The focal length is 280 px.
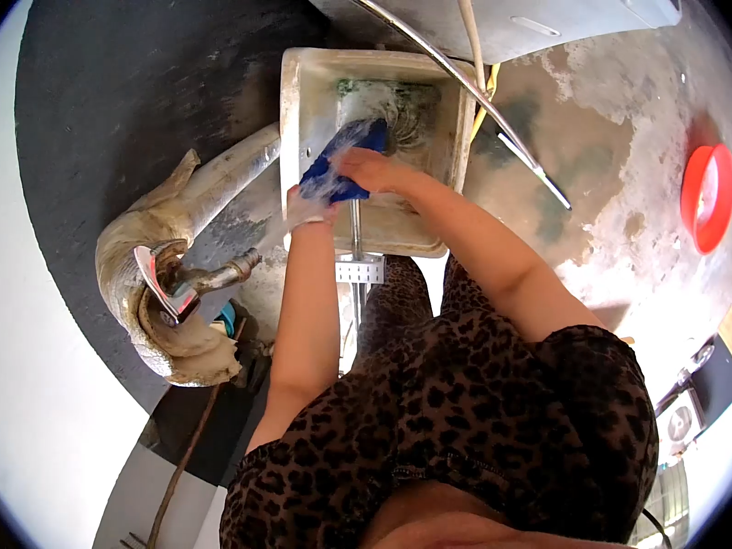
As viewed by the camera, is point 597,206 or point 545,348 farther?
point 597,206

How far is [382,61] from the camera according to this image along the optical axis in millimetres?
457

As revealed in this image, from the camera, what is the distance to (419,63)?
45.4 cm

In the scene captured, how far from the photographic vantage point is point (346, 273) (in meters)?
0.66

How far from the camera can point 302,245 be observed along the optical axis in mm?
371

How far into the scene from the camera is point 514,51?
468 millimetres

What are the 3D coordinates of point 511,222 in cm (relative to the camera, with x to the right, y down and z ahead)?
(60.2, -20.7, 103.7)

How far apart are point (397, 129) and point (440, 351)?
0.68 meters

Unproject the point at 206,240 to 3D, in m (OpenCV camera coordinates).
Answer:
(-0.277, -0.057, 0.430)

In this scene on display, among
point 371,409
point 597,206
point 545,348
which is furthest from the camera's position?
point 597,206

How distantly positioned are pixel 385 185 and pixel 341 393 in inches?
10.91

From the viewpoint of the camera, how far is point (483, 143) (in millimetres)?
897

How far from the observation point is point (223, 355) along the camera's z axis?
0.22 meters

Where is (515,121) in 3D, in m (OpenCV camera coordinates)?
(0.560, -0.559, 0.822)

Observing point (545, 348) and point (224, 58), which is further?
point (224, 58)

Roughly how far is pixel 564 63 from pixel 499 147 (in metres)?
0.49

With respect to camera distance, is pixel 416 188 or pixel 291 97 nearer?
pixel 416 188

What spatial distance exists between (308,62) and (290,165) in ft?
0.74

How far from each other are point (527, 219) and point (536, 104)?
47.4 centimetres

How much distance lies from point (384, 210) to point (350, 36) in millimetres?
588

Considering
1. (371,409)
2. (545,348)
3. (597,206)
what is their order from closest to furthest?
(545,348)
(371,409)
(597,206)

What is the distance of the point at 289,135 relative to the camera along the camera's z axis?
512 millimetres

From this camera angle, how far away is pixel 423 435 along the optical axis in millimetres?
185
